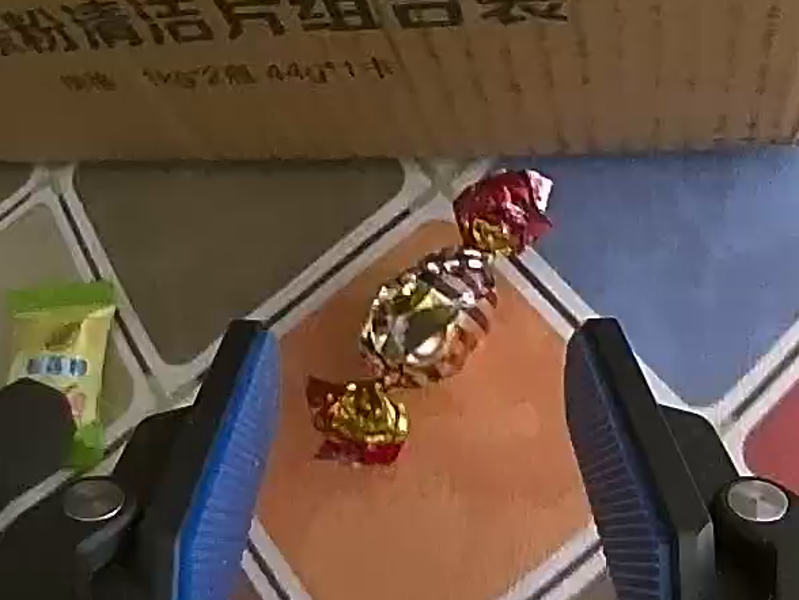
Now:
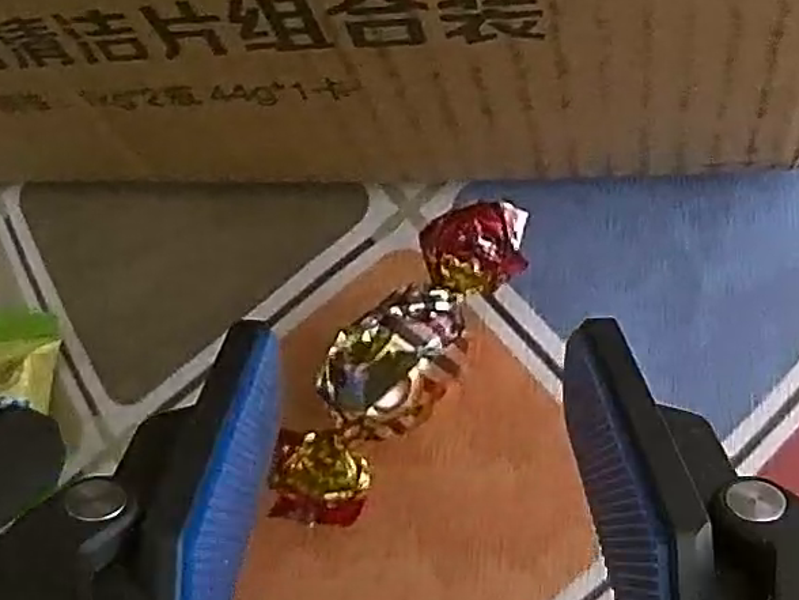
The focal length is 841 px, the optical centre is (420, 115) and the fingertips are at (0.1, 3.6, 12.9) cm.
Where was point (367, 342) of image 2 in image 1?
[407, 295]
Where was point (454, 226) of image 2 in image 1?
[485, 193]
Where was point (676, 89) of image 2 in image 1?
[683, 69]
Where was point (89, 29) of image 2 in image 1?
[159, 11]
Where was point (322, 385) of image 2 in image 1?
[367, 335]
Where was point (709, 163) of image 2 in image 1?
[714, 139]
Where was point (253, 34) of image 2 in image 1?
[310, 16]
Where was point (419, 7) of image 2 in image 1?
out of view
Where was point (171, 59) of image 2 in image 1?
[233, 39]
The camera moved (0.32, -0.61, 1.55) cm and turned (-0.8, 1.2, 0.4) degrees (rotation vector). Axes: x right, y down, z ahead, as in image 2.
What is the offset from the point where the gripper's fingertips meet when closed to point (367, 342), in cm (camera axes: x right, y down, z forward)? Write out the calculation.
Match in image 1: (407, 295)
Lens distortion: small
Without the rotation = (407, 295) rotated by (0.8, -1.2, -0.4) degrees = (391, 283)
Shift in y = 283 - 342 = -59 px
Pixels from centre = 283 - 115 = 168 px
Depth = (focal length * move down - pixels from centre * move ahead) / shift = (841 * (-0.61) - 168 * 1.55) / (-59) = (-513.01 - 260.4) / (-59) = -773.41 / (-59) = 13.1 cm
Right of the camera = (x - centre x) * depth / focal length = (367 - 420) * 13.1 / 841 = -0.8 cm
Down from the camera = (y - centre y) * depth / focal length = (342 - 115) * 13.1 / 841 = 3.5 cm
Offset = (right, down, depth) - fingertips = (-0.8, 3.5, 13.1) - (0.1, 3.6, 12.9) = (-0.9, -0.1, 0.2) cm
If I closed now, would that point be between the fingertips? yes
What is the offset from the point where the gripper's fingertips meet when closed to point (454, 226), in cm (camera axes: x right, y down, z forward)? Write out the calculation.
Match in image 1: (485, 193)
Lens distortion: small
Without the rotation = (485, 193) rotated by (0.8, -1.2, -0.4) degrees = (468, 181)
Shift in y = 181 - 226 = -45 px
Pixels from centre = 181 - 115 = 66 px
Depth = (focal length * move down - pixels from centre * move ahead) / shift = (841 * (-0.61) - 66 * 1.55) / (-45) = (-513.01 - 102.3) / (-45) = -615.31 / (-45) = 13.7 cm
Right of the camera = (x - centre x) * depth / focal length = (454 - 420) * 13.7 / 841 = 0.6 cm
Down from the camera = (y - centre y) * depth / focal length = (226 - 115) * 13.7 / 841 = 1.8 cm
Offset = (right, down, depth) - fingertips = (0.6, 1.8, 13.7) - (0.1, 3.6, 12.9) = (0.5, -1.8, 0.8) cm
If I closed now, would that point be between the fingertips? maybe
